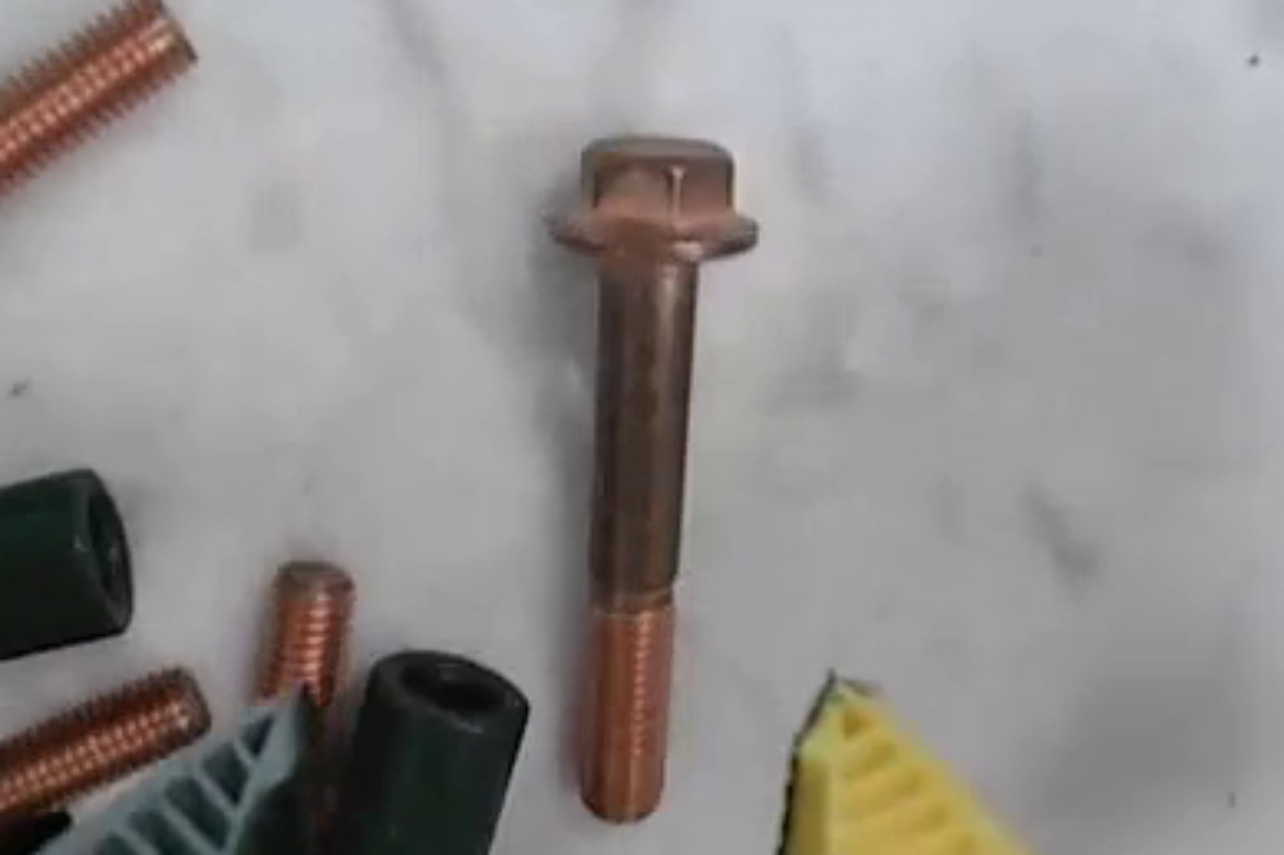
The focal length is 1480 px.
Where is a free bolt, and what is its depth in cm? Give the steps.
Position in the image: (638, 480)
Opposite edges: (655, 140), (655, 807)
Span in the image = 807 - 140 = 667 px
True span ≈ 7.7 cm
Depth = focal length × true span / span in the image = 1480 × 7.7 / 667 = 17.1 cm
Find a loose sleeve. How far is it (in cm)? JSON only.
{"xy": [417, 823], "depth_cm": 16.7}
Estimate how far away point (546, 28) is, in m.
0.160
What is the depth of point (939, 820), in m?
0.106
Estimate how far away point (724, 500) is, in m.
0.173
